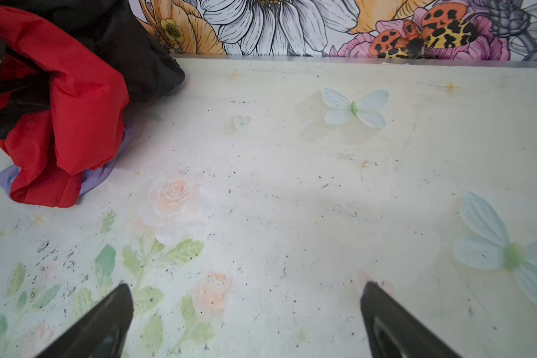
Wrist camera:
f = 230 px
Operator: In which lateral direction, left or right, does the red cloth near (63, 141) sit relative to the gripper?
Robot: Going by the photo, left.
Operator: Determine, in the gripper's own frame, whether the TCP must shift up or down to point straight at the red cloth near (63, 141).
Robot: It's down in the gripper's frame.
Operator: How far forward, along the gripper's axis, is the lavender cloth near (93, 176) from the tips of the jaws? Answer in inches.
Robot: 11.3 in or so.
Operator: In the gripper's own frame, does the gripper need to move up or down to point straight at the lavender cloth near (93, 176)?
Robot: It's down.
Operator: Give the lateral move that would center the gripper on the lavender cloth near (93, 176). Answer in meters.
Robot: From here, 0.260 m left.
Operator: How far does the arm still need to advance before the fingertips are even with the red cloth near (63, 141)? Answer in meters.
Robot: That'd be 0.234 m.
